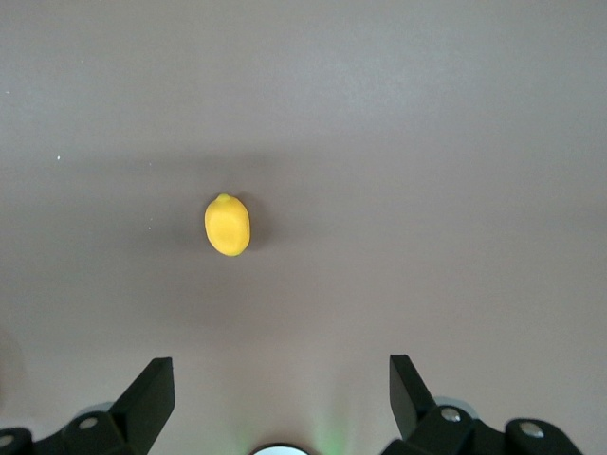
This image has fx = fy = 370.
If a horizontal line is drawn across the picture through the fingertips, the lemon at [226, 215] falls above it.
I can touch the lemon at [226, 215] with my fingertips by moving 9.3 centimeters left, 3.9 centimeters up and 33.8 centimeters forward.
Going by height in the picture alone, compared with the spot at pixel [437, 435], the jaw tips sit higher.
